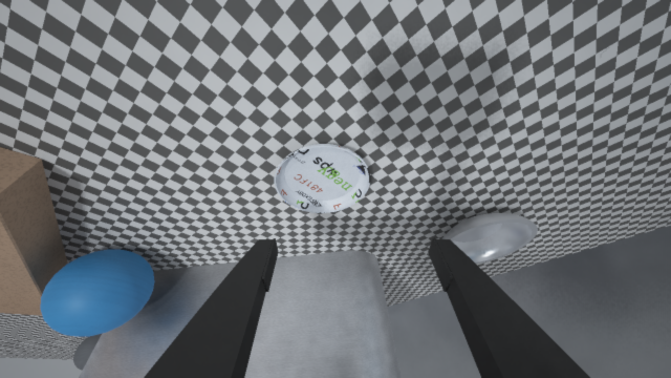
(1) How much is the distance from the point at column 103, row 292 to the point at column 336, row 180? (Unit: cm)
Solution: 20 centimetres
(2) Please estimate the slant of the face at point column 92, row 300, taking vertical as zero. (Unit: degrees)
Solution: 29°
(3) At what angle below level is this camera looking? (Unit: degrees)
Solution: 42°
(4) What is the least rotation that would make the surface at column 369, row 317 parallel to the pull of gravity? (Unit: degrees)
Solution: 0°
